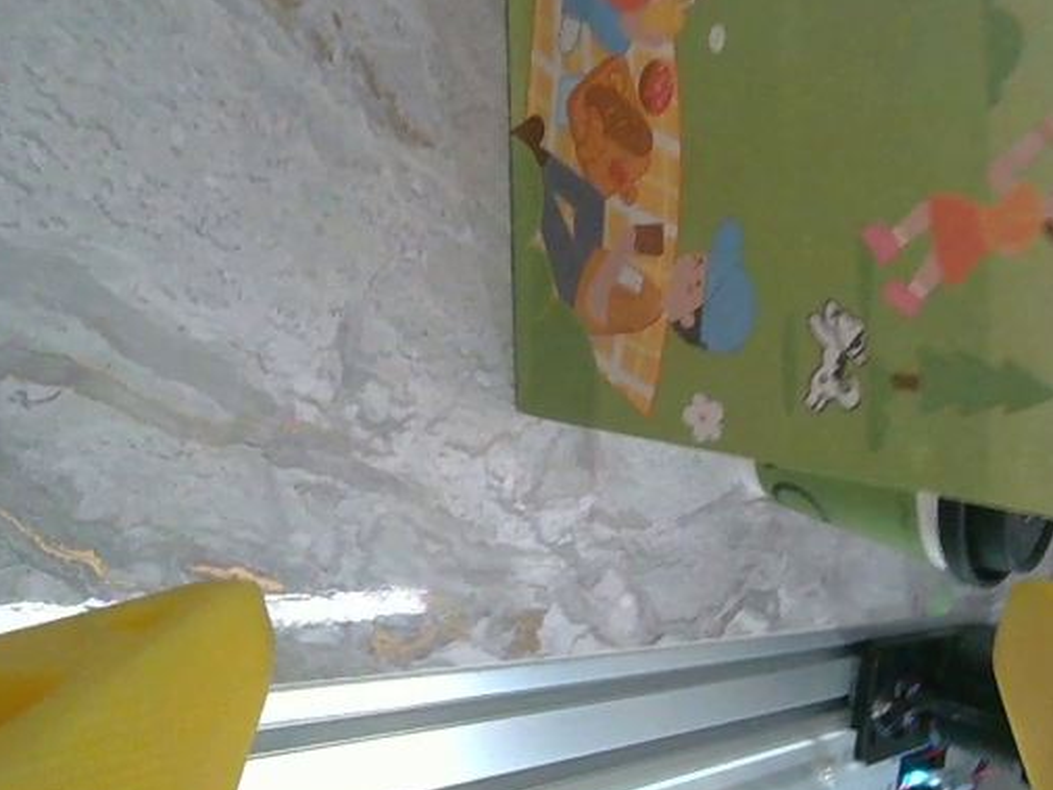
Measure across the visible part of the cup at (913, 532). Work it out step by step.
Actual size ≈ 10.7 cm
Opposite edges: (778, 504), (1043, 559)
Size in the image = √((1043 − 778)² + (559 − 504)²) = 271 px
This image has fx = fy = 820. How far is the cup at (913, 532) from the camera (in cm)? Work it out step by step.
Depth = focal length × actual size ÷ size in the image = 820 × 10.7 ÷ 271 = 32.4 cm
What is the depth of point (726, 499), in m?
0.376
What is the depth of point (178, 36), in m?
0.205
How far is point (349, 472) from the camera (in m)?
0.245
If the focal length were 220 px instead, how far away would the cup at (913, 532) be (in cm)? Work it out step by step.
Depth = focal length × actual size ÷ size in the image = 220 × 10.7 ÷ 271 = 8.7 cm
